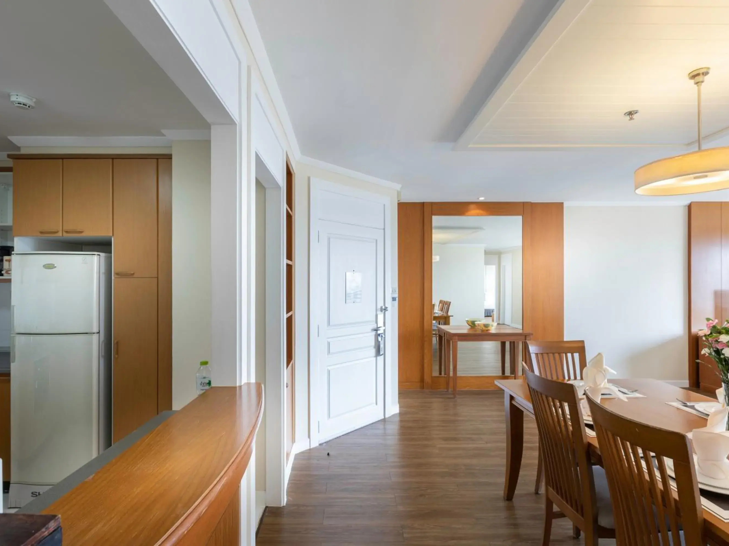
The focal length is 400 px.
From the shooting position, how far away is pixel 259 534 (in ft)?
7.48

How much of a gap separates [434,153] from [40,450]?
349 cm

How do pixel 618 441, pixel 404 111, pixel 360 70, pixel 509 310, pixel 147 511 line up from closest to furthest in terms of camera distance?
pixel 147 511 → pixel 618 441 → pixel 360 70 → pixel 404 111 → pixel 509 310

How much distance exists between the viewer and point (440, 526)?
2353mm

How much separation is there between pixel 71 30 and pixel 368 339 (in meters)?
3.18

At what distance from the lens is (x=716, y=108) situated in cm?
230

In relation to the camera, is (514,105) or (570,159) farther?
(570,159)

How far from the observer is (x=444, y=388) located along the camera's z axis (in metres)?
5.23

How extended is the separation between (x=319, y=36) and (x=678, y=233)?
225 inches

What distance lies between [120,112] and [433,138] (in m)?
2.04

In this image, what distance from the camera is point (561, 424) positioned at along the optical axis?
1820 millimetres

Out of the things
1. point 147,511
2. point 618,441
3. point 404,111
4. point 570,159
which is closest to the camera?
point 147,511

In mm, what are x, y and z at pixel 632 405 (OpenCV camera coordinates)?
(1474, 732, 2203)

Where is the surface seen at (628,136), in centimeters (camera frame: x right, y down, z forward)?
(184, -95, 279)

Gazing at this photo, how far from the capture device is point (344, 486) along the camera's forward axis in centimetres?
281

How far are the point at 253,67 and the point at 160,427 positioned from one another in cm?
152

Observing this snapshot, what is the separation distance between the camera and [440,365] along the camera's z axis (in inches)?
207

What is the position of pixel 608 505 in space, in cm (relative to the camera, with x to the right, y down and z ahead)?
(106, 102, 175)

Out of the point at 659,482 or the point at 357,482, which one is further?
the point at 357,482

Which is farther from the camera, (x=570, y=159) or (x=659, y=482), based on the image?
(x=570, y=159)

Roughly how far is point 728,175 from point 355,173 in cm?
273

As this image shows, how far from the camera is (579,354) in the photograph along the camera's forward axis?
2956 mm

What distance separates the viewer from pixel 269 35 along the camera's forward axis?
174cm
